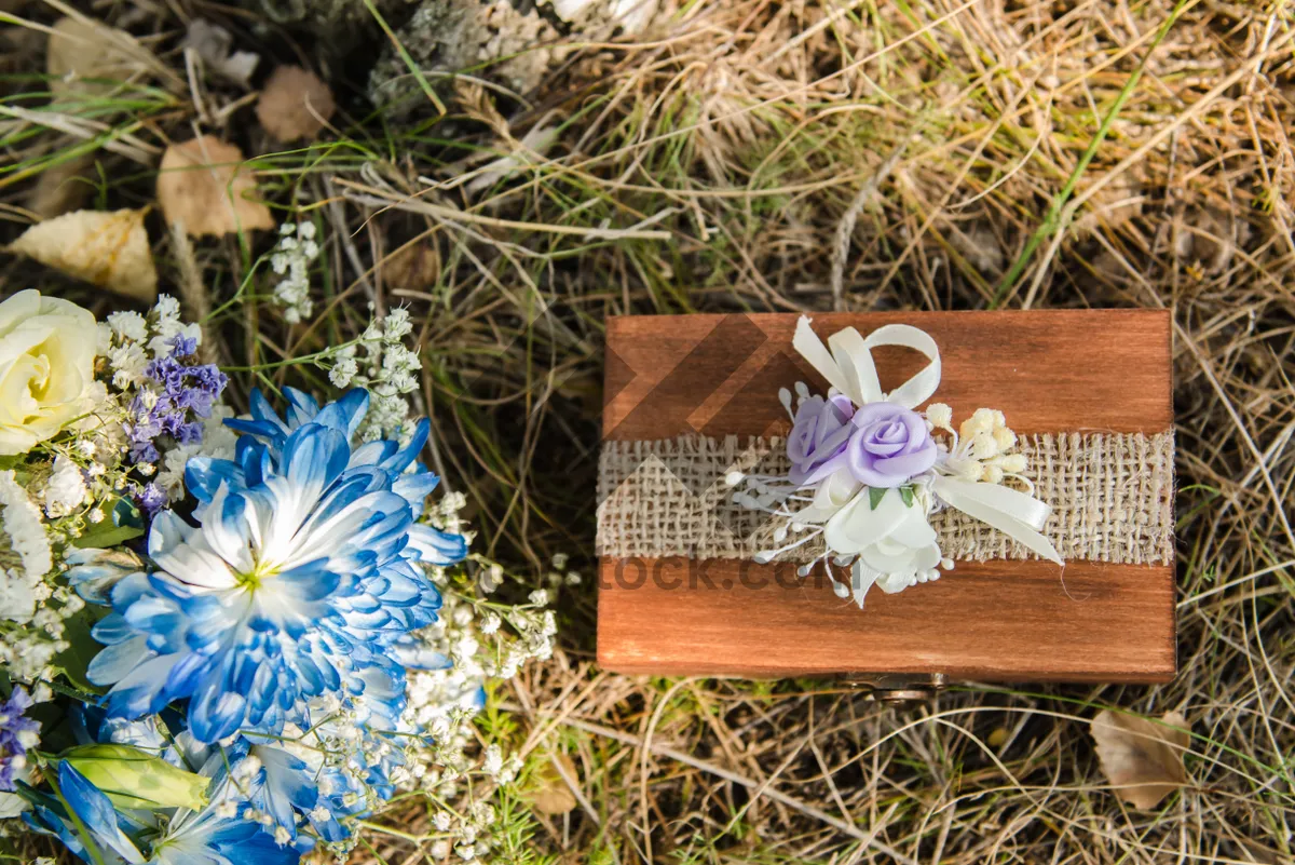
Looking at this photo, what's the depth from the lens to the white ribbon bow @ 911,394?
37.9 cm or so.
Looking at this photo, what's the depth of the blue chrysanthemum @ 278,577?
33.9 cm or so.
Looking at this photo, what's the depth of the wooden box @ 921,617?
40.5 cm or so.
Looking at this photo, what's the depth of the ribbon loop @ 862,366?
38.2 cm or so.
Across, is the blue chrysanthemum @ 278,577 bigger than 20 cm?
No.
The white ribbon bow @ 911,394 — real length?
Estimated 10.4 cm.
